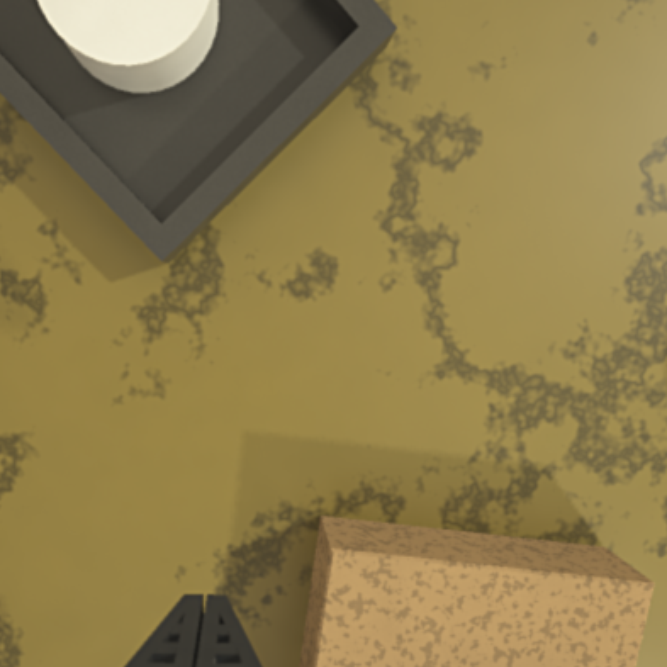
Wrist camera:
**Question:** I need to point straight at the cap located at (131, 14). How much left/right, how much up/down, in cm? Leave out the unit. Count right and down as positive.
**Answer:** -1.8, -12.7

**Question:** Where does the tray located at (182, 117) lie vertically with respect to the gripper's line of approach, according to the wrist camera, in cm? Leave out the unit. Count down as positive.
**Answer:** -10.6

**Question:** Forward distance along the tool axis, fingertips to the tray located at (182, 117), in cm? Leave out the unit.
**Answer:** 7.7

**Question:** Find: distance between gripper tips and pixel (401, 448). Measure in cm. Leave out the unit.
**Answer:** 8.8

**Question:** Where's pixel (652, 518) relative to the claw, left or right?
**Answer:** right

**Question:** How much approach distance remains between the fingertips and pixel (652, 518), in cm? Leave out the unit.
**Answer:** 6.4

